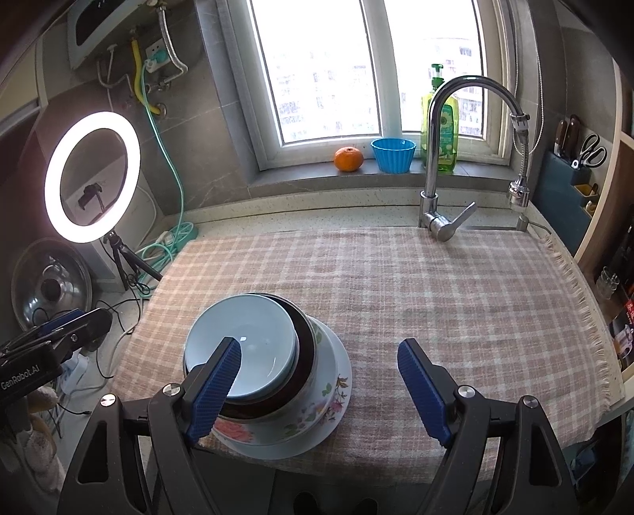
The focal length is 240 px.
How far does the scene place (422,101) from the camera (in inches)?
17.69

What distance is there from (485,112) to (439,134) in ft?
1.434

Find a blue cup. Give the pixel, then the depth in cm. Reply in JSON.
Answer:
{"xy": [393, 153], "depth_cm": 50.0}

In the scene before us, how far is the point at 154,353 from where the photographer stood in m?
0.357

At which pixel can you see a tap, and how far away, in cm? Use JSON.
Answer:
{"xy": [435, 158], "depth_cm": 36.1}

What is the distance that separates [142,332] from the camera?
15.37 inches

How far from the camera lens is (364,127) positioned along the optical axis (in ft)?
1.982

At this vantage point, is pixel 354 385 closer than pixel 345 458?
No

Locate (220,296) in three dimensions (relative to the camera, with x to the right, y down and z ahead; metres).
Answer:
(-0.180, 0.039, 0.426)

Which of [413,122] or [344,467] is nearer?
[344,467]

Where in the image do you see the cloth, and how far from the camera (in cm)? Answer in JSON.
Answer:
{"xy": [435, 297], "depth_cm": 35.0}

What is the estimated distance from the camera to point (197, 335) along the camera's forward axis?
0.219m

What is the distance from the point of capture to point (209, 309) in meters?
0.240

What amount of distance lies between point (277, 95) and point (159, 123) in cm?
34.9

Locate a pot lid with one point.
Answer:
(52, 289)

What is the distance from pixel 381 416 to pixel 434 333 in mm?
138

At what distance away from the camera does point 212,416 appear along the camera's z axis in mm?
77

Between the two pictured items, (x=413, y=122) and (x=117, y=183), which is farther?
(x=413, y=122)

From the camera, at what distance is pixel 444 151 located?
19.27 inches

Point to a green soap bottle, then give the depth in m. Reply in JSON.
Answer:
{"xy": [446, 126], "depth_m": 0.441}

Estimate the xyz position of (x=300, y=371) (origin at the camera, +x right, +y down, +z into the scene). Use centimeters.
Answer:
(-1.7, 9.0, 21.5)

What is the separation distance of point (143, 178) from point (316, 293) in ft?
2.283
